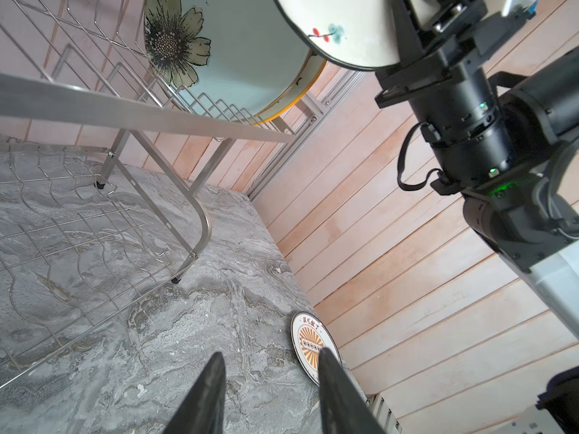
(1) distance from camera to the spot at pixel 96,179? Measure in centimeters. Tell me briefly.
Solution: 44.1 cm, roughly.
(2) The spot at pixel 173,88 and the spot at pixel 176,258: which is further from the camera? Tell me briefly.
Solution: The spot at pixel 176,258 is further.
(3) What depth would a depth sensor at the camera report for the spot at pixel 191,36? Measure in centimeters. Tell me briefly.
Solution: Somewhere near 27.6 cm.
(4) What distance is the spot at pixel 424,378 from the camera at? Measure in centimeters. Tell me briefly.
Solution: The spot at pixel 424,378 sits about 64.4 cm away.
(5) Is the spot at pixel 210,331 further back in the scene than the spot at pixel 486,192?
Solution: Yes
